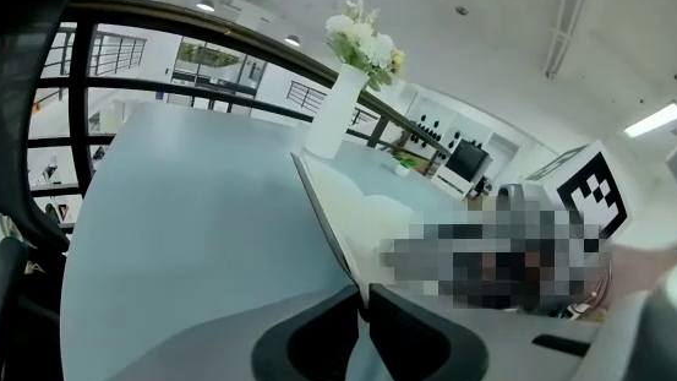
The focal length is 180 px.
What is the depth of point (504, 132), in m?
3.79
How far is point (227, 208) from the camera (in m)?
0.18
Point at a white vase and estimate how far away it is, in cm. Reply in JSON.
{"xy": [331, 118], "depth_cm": 43.7}
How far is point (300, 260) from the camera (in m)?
0.17
